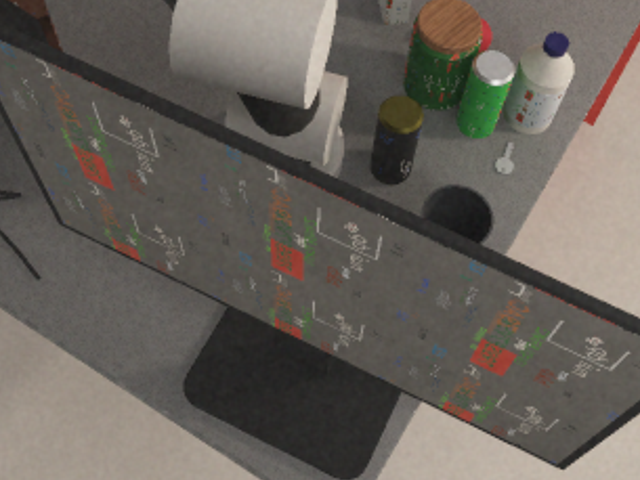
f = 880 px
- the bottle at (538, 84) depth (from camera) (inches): 41.3
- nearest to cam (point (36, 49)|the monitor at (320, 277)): point (36, 49)
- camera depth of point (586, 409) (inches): 27.5
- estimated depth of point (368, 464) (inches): 37.9
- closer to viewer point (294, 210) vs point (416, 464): point (294, 210)
